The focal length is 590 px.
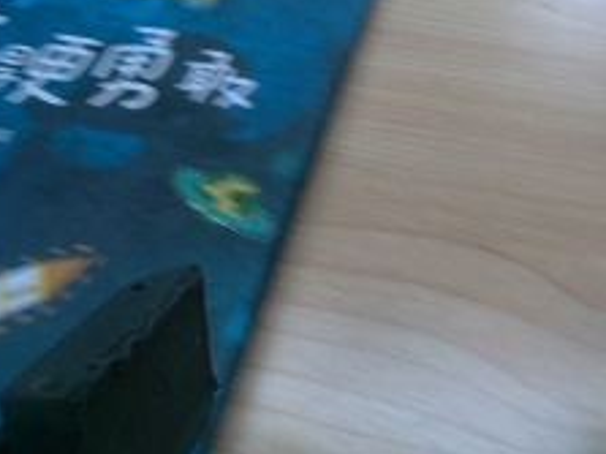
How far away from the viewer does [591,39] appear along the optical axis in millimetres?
176

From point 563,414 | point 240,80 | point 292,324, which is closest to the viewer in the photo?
point 563,414

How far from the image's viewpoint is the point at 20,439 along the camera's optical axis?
2.59 inches

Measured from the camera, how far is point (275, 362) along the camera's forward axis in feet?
0.437

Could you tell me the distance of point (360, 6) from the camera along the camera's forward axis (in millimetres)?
190

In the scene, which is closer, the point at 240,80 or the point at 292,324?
the point at 292,324

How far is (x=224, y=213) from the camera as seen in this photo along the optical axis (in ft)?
0.496

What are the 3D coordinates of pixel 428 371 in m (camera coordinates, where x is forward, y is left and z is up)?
(0.126, -0.027, -0.032)

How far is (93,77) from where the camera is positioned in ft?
0.614

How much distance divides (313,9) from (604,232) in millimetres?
113

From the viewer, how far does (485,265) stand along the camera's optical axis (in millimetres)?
138

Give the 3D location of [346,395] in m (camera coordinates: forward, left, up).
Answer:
(0.126, -0.010, -0.036)

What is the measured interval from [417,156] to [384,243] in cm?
2.9

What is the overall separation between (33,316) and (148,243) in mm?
29

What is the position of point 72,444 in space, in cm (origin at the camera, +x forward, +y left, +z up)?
(6.5, 2.4, -2.3)

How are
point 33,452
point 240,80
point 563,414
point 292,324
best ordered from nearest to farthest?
point 33,452 → point 563,414 → point 292,324 → point 240,80

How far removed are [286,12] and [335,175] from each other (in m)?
0.063

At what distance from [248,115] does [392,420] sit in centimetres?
9.2

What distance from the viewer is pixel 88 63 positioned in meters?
0.191

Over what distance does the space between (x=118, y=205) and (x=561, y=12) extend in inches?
5.79

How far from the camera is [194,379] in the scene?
8.8 centimetres

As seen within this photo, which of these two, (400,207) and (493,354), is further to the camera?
(400,207)

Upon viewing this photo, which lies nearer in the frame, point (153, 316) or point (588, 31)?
point (153, 316)
